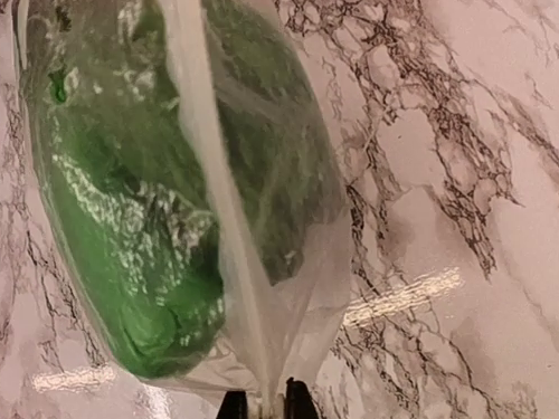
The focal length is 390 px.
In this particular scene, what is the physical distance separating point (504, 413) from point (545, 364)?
0.042 m

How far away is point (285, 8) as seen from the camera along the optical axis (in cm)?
28.9

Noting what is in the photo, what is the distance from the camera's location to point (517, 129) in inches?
9.58

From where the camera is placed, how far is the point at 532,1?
0.272 metres

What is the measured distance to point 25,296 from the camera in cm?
24.7

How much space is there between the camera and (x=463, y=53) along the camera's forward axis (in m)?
0.263

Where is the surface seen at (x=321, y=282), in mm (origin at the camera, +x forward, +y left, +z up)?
(231, -26, -44)

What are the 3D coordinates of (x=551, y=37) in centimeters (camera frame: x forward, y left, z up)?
(26.1, -24.4, 15.0)

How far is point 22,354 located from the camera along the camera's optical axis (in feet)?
0.771

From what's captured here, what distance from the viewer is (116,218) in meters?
0.084

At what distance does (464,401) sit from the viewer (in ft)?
0.663

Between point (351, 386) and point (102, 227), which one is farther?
point (351, 386)

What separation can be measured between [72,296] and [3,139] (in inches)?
6.78

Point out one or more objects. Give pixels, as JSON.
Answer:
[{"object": "zipper", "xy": [210, 168]}, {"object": "bag", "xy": [272, 112]}]

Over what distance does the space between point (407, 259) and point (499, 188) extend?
3.30 inches

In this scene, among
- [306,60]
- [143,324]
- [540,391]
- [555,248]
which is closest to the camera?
[143,324]
